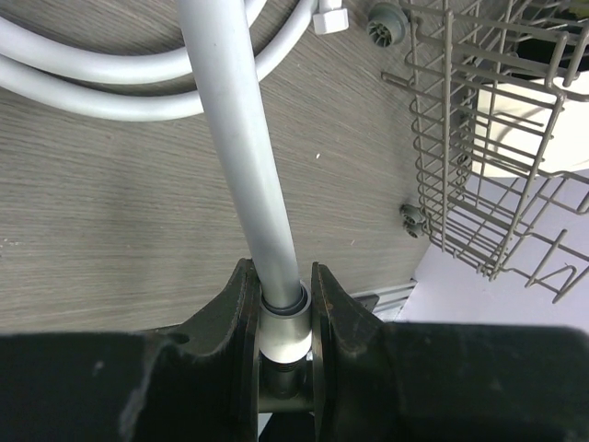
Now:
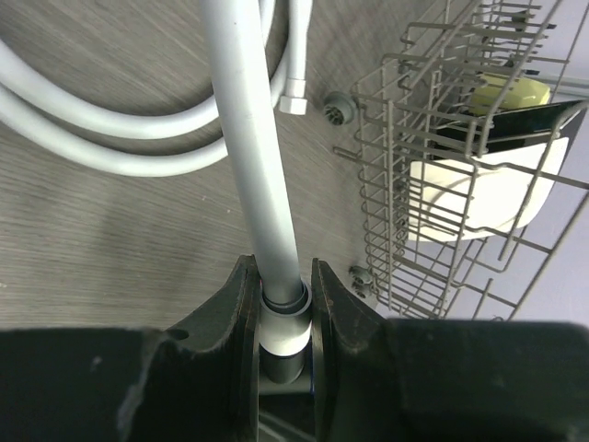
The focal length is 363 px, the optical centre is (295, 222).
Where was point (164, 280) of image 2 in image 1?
[190, 230]
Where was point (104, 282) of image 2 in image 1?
[126, 235]
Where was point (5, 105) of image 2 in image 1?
out of view
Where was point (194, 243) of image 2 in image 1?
[219, 191]
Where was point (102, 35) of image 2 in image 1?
out of view
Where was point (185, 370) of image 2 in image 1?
on the gripper
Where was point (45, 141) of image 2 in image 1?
[26, 95]
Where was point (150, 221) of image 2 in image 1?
[166, 172]
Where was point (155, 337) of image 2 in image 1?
on the gripper
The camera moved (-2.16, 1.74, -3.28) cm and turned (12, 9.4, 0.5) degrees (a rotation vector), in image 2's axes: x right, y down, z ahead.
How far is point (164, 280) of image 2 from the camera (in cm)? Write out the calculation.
Match in image 1: (190, 230)
Lens distortion: small
Without the rotation = (190, 230) rotated by (-12, -9.4, -0.5) degrees = (118, 312)
Disparity in x = 118 - 164 = -46 px
Pixels from centre = 118 - 295 = -177 px
Depth = (focal length · move right - pixels from centre · move ahead) / disparity = (363 · (-2.16) - (-177) · (-3.28)) / (-46) = (-784.08 - 580.56) / (-46) = -1364.64 / (-46) = 29.7 cm
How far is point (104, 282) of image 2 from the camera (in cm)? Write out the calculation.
Match in image 1: (126, 235)
Lens distortion: small
Without the rotation = (126, 235) rotated by (-12, -9.4, -0.5) degrees = (40, 320)
Disparity in x = 40 - 104 = -64 px
Pixels from centre = 40 - 295 = -255 px
Depth = (focal length · move right - pixels from centre · move ahead) / disparity = (363 · (-2.16) - (-255) · (-3.28)) / (-64) = (-784.08 - 836.4) / (-64) = -1620.48 / (-64) = 25.3 cm
